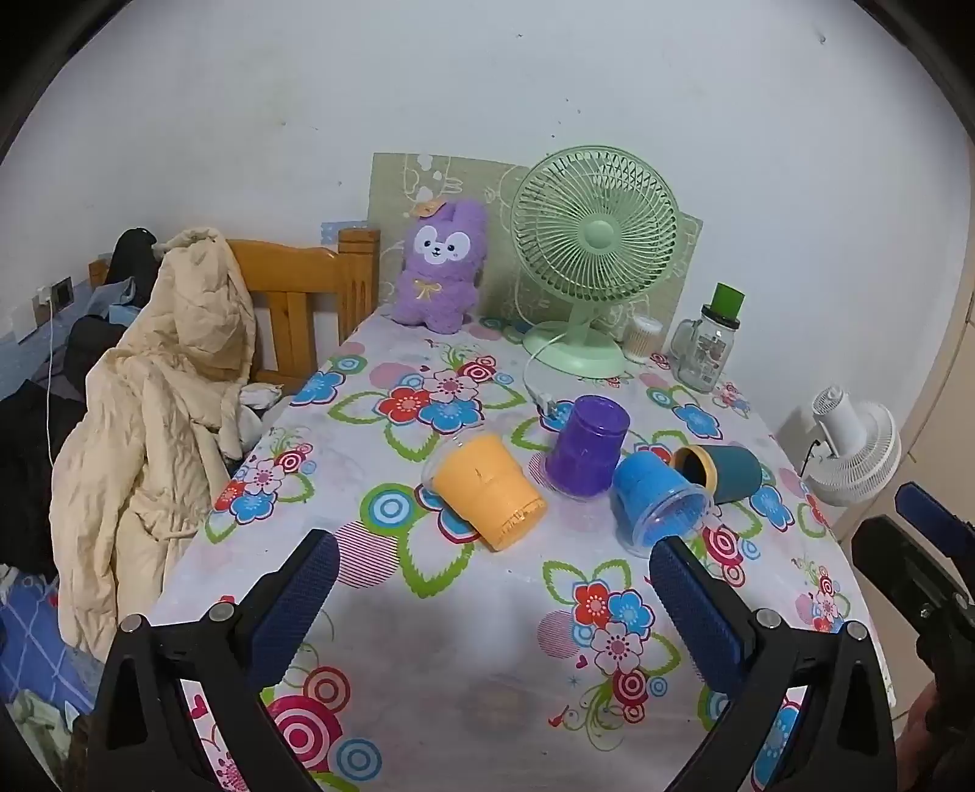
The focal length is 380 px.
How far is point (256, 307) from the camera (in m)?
0.65
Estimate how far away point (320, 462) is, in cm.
32.3
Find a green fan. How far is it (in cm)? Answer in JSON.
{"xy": [594, 215], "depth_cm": 37.3}
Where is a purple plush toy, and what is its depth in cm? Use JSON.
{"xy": [445, 248], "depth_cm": 52.9}
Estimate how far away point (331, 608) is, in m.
0.22
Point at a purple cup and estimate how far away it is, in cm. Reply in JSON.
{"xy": [580, 466], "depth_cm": 31.8}
